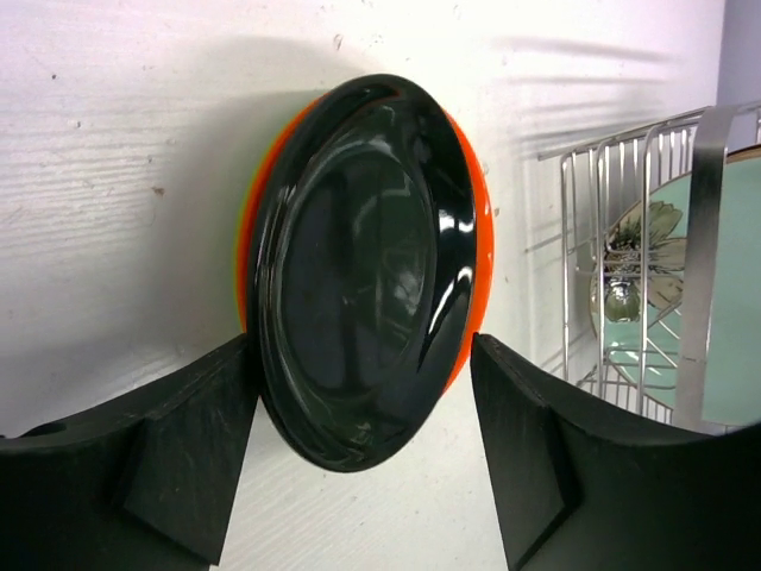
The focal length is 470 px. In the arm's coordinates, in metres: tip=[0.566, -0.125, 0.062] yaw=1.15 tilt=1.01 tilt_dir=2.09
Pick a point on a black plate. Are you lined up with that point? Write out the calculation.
Black plate: at (363, 255)
Where the gripper would land if it went straight down: (317, 330)
Error right in the image ≈ 0.023 m
Error up in the image ≈ 0.026 m
Image right, in the arm's axes = (cos(yaw), sin(yaw)) = (cos(1.15), sin(1.15)) = (0.408, 0.913)
Image up, in the arm's axes = (-sin(yaw), cos(yaw)) = (-0.913, 0.408)
Move = error right × image right + error up × image up = 0.023 × (0.408, 0.913) + 0.026 × (-0.913, 0.408) = (-0.014, 0.032) m
New position = tip + move = (0.566, -0.125) + (-0.014, 0.032) = (0.552, -0.093) m
Distance to move = √((-0.014)² + 0.032²) = 0.035 m
Lined up (within 0.02 m)? 0.035 ≥ 0.02, so no
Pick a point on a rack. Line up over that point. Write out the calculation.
Rack: at (609, 173)
Where the gripper would land if it went straight down: (317, 330)
Error right in the image ≈ 0.319 m
Error up in the image ≈ 0.083 m
Image right, in the arm's axes = (cos(yaw), sin(yaw)) = (cos(1.15), sin(1.15)) = (0.408, 0.913)
Image up, in the arm's axes = (-sin(yaw), cos(yaw)) = (-0.913, 0.408)
Move = error right × image right + error up × image up = 0.319 × (0.408, 0.913) + 0.083 × (-0.913, 0.408) = (0.054, 0.325) m
New position = tip + move = (0.566, -0.125) + (0.054, 0.325) = (0.620, 0.200) m
Distance to move = √(0.054² + 0.325²) = 0.329 m
Lined up to begin with (within 0.02 m)? 0.329 ≥ 0.02, so no
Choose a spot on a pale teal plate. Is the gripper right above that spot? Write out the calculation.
Pale teal plate: at (733, 380)
Where the gripper would land if it went straight down: (317, 330)
Error right in the image ≈ 0.319 m
Error up in the image ≈ -0.076 m
Image right, in the arm's axes = (cos(yaw), sin(yaw)) = (cos(1.15), sin(1.15)) = (0.408, 0.913)
Image up, in the arm's axes = (-sin(yaw), cos(yaw)) = (-0.913, 0.408)
Move = error right × image right + error up × image up = 0.319 × (0.408, 0.913) + (-0.076) × (-0.913, 0.408) = (0.200, 0.260) m
New position = tip + move = (0.566, -0.125) + (0.200, 0.260) = (0.766, 0.135) m
Distance to move = √(0.200² + 0.260²) = 0.328 m
Lined up (within 0.02 m)? 0.328 ≥ 0.02, so no
